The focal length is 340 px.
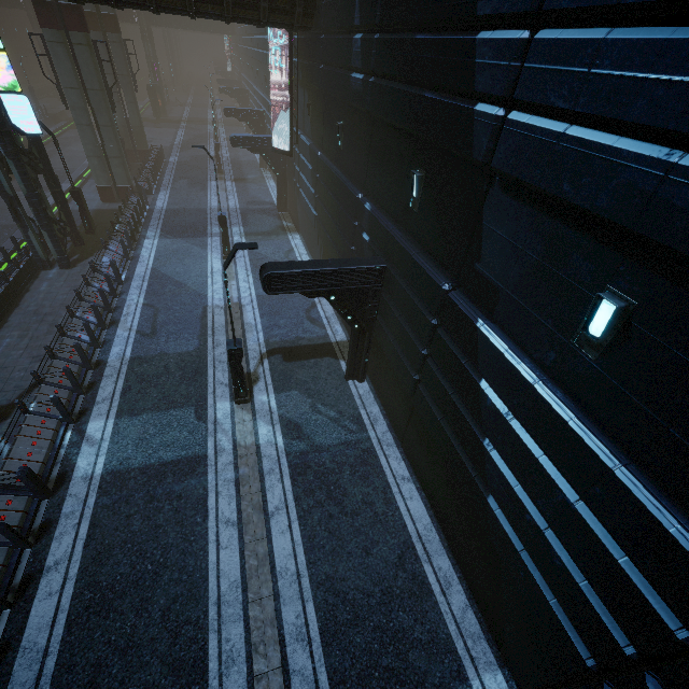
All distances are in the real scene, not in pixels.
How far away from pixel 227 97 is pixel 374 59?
275 ft

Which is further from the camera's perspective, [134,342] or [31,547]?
[134,342]

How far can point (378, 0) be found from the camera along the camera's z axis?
875cm

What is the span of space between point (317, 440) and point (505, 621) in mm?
6344

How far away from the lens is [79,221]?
71.1 ft

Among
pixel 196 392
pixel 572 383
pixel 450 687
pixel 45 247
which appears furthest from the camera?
pixel 45 247

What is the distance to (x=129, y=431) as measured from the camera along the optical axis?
10719 millimetres

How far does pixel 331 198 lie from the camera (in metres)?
14.8

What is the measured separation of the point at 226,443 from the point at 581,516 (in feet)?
30.1

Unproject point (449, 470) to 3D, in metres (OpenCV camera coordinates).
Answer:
(2.60, 3.13, 8.53)

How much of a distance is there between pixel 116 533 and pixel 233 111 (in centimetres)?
3435

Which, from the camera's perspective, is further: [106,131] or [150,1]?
[106,131]

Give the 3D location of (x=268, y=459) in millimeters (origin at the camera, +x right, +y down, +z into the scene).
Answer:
(-2298, 3471, 10430)

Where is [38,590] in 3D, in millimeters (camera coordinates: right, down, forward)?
(-6699, 5381, 7535)

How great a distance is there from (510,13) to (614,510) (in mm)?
7055

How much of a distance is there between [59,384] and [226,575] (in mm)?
8223

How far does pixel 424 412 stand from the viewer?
29.4 ft

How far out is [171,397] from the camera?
466 inches

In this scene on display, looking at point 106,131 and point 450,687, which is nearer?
point 450,687

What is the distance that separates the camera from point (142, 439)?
34.6ft

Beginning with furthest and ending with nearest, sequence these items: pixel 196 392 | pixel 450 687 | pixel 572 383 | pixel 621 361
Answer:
pixel 196 392, pixel 450 687, pixel 572 383, pixel 621 361

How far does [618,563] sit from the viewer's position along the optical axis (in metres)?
4.43

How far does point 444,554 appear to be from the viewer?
29.0 feet
